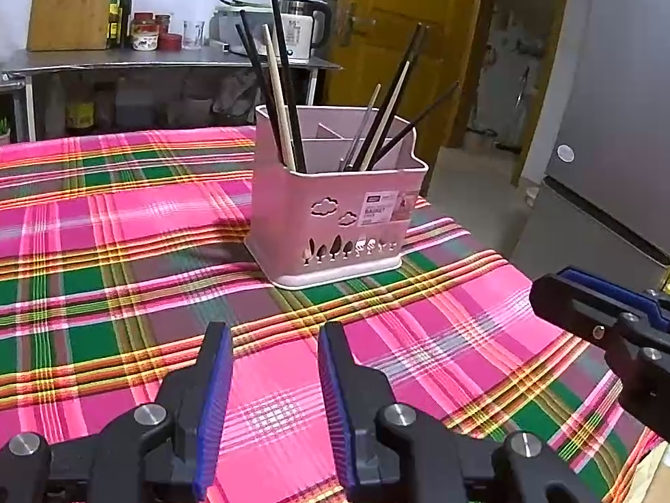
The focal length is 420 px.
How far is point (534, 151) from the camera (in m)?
2.687
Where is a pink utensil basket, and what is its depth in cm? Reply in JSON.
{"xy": [323, 224], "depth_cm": 35.2}
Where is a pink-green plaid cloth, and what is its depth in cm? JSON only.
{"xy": [16, 289], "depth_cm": 31.2}
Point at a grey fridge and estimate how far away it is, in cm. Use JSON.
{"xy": [634, 220], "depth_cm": 80.6}
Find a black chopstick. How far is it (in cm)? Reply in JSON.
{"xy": [285, 66], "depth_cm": 29.4}
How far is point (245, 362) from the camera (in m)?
0.290
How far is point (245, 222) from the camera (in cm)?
45.7
